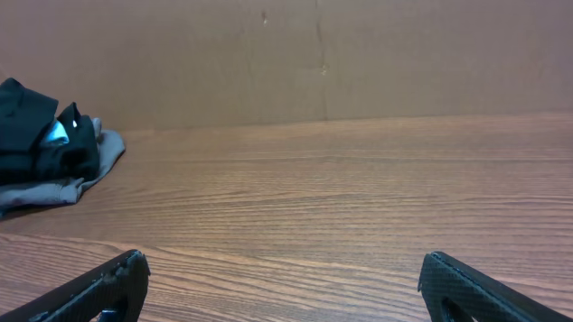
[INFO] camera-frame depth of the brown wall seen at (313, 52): 56 cm
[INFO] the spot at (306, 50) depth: 56 cm
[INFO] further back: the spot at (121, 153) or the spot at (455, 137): the spot at (121, 153)
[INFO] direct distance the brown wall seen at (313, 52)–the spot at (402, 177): 30 cm
